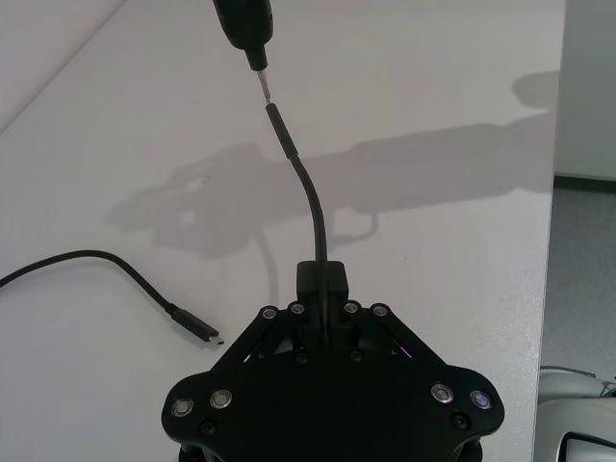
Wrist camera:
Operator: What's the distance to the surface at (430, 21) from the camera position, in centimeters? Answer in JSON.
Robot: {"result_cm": 38.5}
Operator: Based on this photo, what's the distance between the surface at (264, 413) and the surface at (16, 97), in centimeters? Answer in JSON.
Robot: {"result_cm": 49.6}
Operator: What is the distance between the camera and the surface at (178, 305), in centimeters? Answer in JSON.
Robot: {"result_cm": 24.1}
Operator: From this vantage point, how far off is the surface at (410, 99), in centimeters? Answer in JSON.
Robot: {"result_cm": 32.0}
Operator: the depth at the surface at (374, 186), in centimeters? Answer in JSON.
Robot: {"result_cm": 27.3}
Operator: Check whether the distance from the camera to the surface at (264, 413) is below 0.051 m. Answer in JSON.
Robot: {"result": false}
